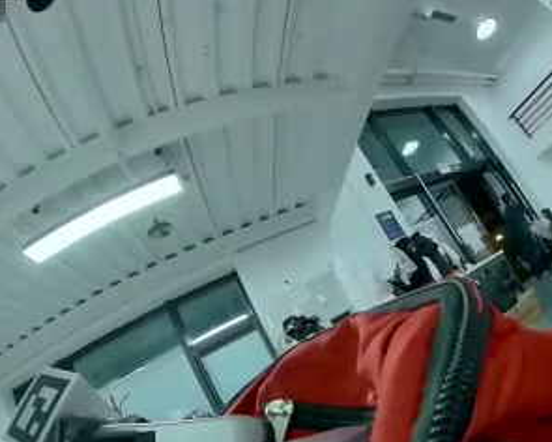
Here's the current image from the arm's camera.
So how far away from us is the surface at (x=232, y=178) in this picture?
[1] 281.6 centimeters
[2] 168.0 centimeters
[1]
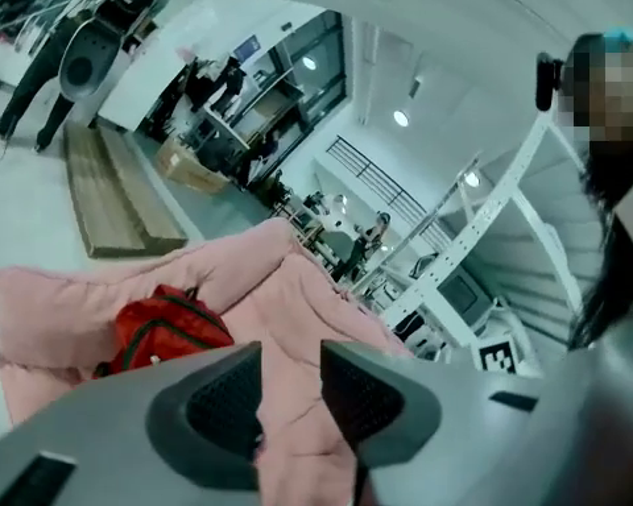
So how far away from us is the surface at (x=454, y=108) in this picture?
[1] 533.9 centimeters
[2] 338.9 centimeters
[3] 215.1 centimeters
[2]
